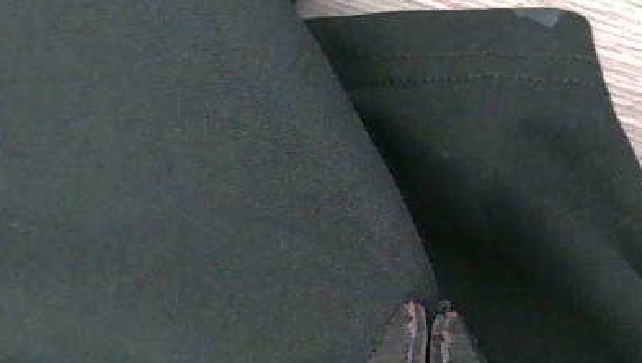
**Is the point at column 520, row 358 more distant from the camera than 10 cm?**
yes

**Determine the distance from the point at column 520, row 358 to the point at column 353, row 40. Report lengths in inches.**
4.1 in

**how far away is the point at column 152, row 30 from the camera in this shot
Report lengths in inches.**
8.4 in

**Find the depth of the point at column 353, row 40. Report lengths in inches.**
8.5 in

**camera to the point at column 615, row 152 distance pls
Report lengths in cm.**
18.2 cm

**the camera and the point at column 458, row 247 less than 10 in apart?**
yes

